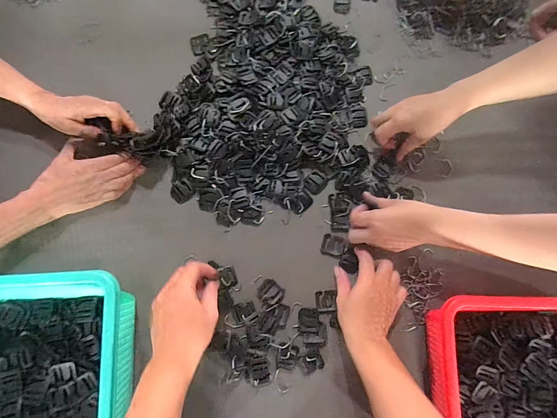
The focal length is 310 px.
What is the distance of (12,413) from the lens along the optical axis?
40.2 cm

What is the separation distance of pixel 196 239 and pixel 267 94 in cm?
26.2

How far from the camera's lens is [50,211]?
18.33 inches

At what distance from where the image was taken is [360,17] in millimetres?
569

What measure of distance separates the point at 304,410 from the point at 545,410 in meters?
0.326

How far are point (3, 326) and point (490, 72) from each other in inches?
29.38

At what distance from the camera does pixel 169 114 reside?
1.708ft

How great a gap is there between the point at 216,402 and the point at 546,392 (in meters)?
0.453

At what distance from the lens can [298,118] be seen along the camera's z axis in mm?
508

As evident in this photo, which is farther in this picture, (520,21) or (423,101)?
(520,21)

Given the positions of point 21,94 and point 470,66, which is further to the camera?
point 470,66

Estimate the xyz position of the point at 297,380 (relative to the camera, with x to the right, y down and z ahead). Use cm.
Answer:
(2.7, 24.7, 44.6)

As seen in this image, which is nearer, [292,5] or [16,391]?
[16,391]

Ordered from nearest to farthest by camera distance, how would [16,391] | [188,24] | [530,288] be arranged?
[16,391], [530,288], [188,24]

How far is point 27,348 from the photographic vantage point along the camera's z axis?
424 millimetres

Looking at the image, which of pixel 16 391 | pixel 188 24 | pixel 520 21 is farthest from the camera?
pixel 188 24

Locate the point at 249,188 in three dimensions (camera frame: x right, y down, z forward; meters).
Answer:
(-0.047, -0.033, 0.494)

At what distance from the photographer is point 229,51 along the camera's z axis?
0.547 metres

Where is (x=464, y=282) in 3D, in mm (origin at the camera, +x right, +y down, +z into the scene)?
(284, 113, 474)

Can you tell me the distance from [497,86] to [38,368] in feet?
2.356

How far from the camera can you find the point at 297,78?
1.736ft

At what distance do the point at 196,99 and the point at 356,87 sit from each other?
0.273 m

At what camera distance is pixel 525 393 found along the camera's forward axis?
16.58 inches
